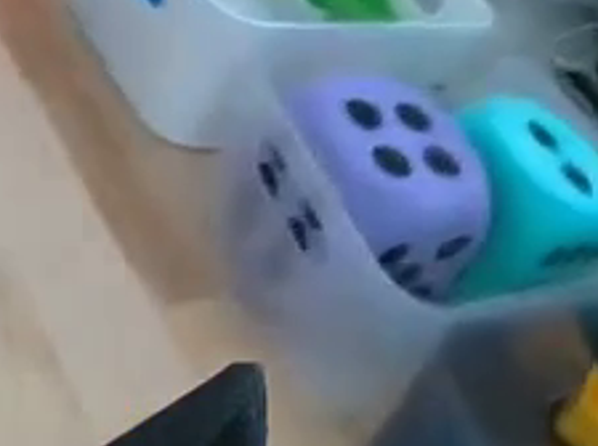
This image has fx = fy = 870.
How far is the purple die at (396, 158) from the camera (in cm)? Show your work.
Actual span: about 9.0 cm
Endpoints: (346, 78), (463, 265)
Apparent span = sqrt((463 - 346)^2 + (265 - 78)^2) = 221 px
Depth = focal length * actual span / apparent span = 870 * 9.0 / 221 = 35.4 cm
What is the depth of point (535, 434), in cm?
39.5
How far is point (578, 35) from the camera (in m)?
3.249
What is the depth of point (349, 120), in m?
0.332
